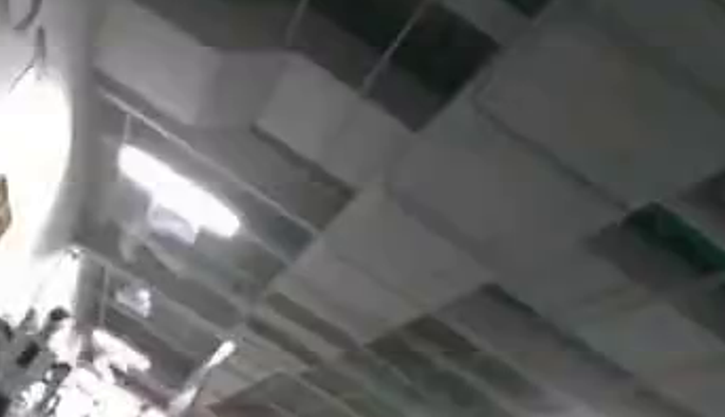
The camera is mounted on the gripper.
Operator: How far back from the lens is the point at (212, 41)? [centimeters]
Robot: Approx. 472.0 centimeters
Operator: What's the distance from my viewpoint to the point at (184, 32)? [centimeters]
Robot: Approx. 471.9 centimeters
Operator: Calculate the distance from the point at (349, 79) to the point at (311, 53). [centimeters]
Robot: Approx. 29.6 centimeters
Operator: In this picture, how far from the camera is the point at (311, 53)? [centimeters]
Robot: Approx. 459.8 centimeters
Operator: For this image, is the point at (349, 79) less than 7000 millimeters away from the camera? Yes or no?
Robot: Yes
